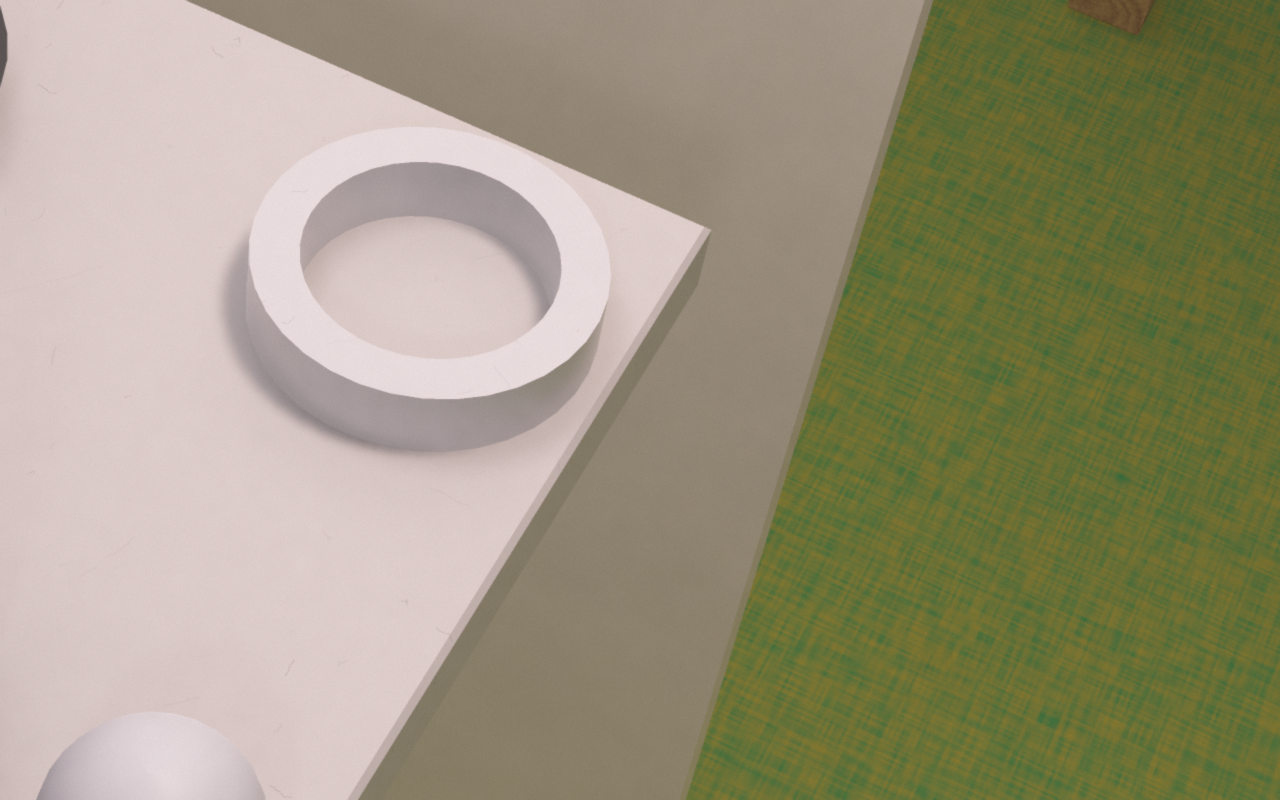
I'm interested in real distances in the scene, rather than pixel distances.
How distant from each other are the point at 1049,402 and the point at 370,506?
4.049 feet

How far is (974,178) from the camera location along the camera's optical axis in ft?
6.854

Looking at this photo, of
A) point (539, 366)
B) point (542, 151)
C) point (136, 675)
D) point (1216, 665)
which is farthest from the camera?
point (1216, 665)

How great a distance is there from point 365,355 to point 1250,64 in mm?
1557

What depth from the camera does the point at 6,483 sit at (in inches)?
30.24

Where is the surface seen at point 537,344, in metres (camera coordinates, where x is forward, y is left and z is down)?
(0.796, 0.029, -0.016)

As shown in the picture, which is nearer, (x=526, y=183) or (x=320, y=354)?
(x=320, y=354)

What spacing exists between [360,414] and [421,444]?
0.020 metres

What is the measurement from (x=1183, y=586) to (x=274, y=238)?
3.874ft

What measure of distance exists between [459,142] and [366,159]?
0.029 m

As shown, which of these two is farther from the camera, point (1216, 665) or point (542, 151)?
point (1216, 665)

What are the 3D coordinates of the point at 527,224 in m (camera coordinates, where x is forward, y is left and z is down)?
(0.837, 0.034, -0.052)

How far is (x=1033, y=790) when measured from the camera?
1756mm

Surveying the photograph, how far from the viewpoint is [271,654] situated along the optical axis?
2.448 ft

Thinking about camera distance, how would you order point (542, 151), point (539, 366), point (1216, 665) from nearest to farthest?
1. point (539, 366)
2. point (542, 151)
3. point (1216, 665)

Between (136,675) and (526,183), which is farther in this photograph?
(526,183)

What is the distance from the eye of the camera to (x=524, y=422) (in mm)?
802

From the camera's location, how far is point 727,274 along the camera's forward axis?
1186 millimetres

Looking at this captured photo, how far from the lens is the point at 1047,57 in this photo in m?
2.185

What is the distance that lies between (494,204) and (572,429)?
7.8cm

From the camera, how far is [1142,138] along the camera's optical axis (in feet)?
7.031

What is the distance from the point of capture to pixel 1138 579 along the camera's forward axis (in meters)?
1.874

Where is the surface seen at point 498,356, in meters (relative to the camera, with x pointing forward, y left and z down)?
(0.791, 0.040, -0.012)
